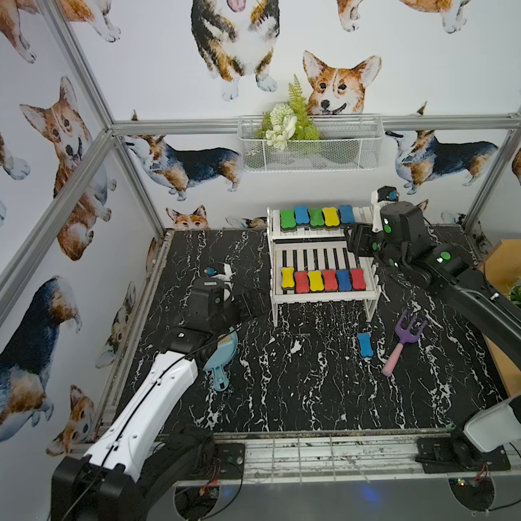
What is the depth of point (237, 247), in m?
1.194
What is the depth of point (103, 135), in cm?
91.3
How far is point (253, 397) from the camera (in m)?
0.849
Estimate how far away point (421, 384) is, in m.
0.868
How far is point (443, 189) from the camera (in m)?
1.149
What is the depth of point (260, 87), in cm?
88.7
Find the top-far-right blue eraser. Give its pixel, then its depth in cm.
(366, 350), 92.0 cm
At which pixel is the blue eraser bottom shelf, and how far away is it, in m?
(344, 284), 0.896 m
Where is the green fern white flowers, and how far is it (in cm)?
(282, 121), 81.5 cm
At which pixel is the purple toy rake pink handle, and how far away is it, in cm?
(411, 333), 95.9 cm
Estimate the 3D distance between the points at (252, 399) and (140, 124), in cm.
83.6
